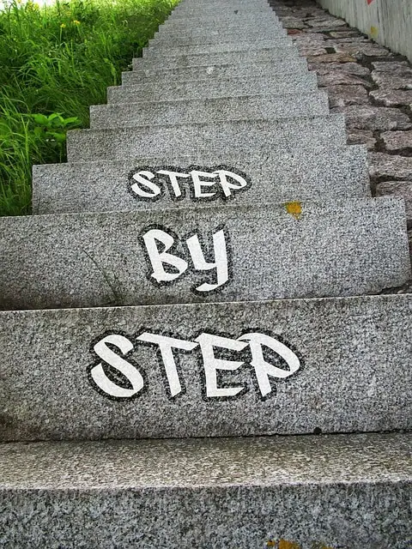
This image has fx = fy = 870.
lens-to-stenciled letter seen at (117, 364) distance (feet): 4
